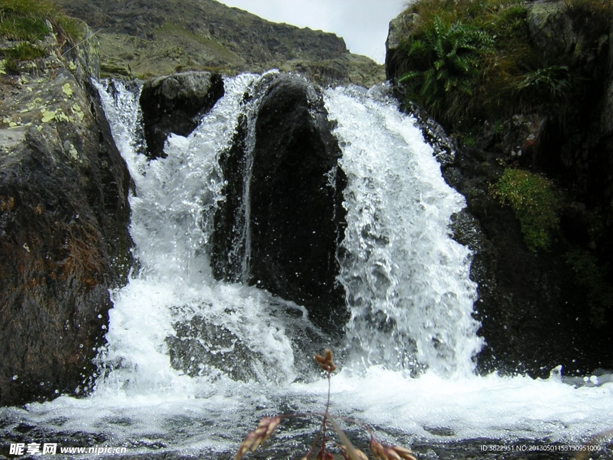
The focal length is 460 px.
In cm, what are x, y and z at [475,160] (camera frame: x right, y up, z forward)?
(280, 114, 753)

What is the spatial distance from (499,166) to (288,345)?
4.43 m

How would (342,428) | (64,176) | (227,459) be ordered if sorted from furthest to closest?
(64,176) → (342,428) → (227,459)

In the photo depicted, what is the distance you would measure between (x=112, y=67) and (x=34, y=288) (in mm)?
10756

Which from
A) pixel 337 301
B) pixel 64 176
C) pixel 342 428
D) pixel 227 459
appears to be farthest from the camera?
pixel 337 301

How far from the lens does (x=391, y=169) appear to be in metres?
7.11

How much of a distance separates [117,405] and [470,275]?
473 centimetres

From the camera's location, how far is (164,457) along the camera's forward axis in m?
3.14

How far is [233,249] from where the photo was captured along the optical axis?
282 inches

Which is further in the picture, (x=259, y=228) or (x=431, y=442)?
(x=259, y=228)

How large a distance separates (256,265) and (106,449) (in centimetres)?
403

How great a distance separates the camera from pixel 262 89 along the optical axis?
7500 millimetres

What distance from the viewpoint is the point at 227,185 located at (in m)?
7.25

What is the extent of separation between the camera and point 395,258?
6449mm

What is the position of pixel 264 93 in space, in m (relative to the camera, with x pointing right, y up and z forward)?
(-0.68, 2.19, 7.32)

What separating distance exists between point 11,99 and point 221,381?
4305 millimetres

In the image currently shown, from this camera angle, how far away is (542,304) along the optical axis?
650cm

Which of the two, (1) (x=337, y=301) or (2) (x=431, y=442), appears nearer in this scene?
(2) (x=431, y=442)

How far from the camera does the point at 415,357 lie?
5.86 metres

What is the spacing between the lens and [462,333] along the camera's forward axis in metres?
6.04

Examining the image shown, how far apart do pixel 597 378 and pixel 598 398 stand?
1353mm

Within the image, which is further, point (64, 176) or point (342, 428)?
point (64, 176)

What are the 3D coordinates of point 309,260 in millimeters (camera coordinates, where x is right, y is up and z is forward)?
(49, -462, 6816)
